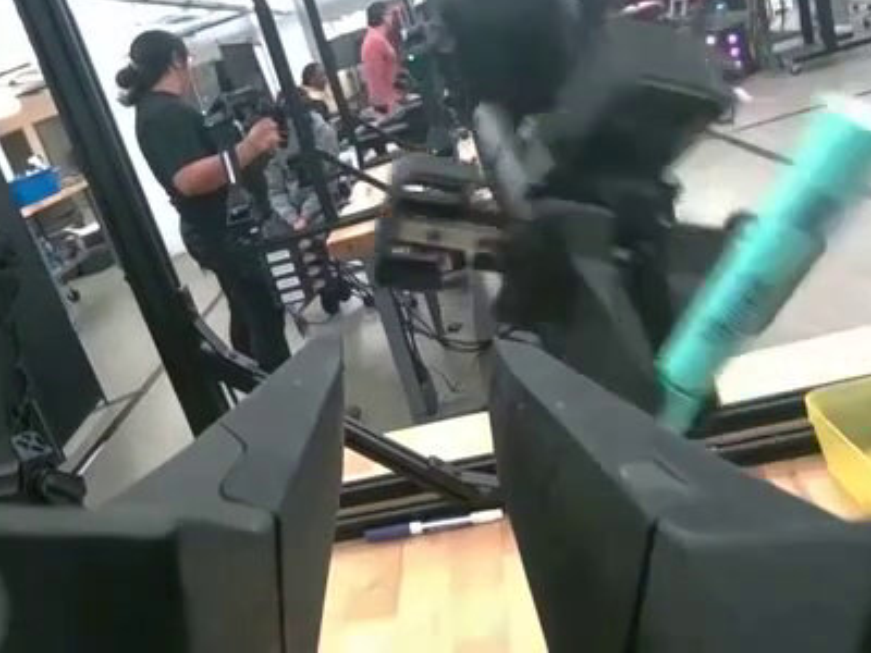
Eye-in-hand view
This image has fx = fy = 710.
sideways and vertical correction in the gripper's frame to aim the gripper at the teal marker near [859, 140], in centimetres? 11.2 centimetres right, 2.2 centimetres up
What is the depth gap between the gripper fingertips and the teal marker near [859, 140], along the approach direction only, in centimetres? 7.4 centimetres
